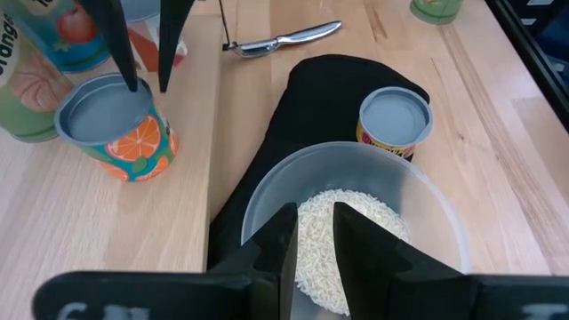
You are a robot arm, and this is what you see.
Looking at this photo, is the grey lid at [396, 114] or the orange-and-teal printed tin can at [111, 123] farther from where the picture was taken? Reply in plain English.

The grey lid, by depth.

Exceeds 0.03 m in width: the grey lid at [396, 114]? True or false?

True

